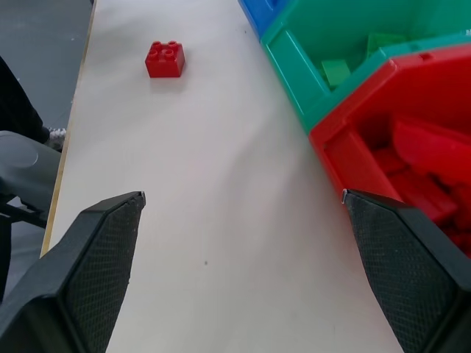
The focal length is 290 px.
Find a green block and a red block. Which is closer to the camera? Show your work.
Green block: at (335, 69), depth ≈ 22.9 cm
Red block: at (165, 58), depth ≈ 27.7 cm
Comparison: 22.9 < 27.7
Answer: green block
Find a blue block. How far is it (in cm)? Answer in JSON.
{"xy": [260, 11], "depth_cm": 27.7}
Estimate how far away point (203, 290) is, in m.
0.171
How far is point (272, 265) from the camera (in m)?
0.177
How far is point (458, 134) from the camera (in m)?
0.165
